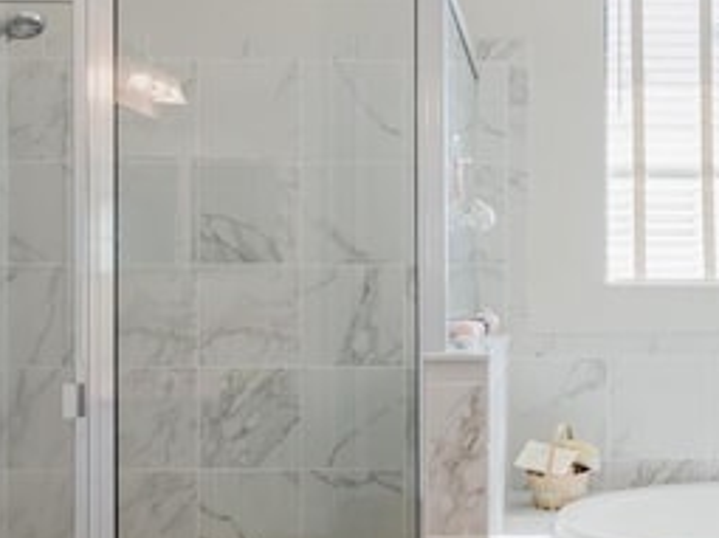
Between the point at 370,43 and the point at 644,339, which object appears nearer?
the point at 370,43

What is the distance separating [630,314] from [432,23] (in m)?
1.35

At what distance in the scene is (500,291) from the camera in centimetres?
348

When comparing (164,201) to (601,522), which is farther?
(601,522)

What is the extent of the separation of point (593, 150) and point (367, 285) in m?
1.29

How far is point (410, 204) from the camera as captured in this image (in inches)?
97.2

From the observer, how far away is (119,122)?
8.43 ft

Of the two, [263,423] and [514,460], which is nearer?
[263,423]

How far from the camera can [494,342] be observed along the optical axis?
3.14 m

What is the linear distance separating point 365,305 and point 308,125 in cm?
41

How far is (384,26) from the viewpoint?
2486 millimetres

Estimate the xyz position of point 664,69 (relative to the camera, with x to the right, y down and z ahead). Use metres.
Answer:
(0.95, -0.63, 3.48)

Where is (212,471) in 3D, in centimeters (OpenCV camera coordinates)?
(-31, 44, 253)

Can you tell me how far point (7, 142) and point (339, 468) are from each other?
1.00m

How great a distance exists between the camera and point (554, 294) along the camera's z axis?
3.47m

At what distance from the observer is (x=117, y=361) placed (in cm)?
256

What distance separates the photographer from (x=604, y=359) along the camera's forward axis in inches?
135

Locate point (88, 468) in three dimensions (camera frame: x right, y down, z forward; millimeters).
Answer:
(-570, 433, 2562)

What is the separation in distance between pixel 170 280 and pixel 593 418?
1.48m

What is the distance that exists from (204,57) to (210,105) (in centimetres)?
10

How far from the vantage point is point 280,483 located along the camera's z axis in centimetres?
254
